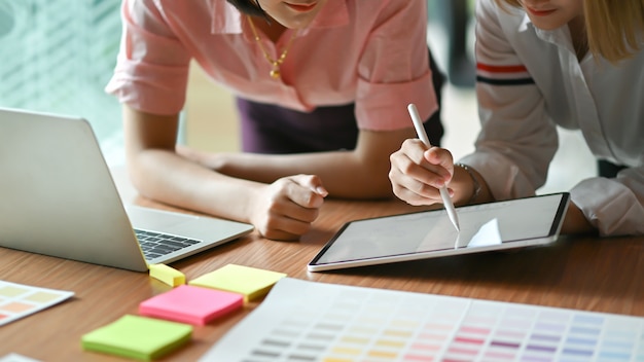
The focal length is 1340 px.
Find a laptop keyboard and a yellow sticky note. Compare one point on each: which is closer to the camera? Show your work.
Laptop keyboard: pixel (161, 243), depth: about 139.4 cm
Yellow sticky note: pixel (240, 280), depth: about 126.5 cm
Compare the depths: 126.5 < 139.4
Closer to the camera: yellow sticky note
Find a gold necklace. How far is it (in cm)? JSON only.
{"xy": [265, 53], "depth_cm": 160.5}
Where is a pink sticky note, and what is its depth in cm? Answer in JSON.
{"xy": [191, 304], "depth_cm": 120.1}
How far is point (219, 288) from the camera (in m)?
1.247
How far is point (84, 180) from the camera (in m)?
1.258
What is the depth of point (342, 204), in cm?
159.0
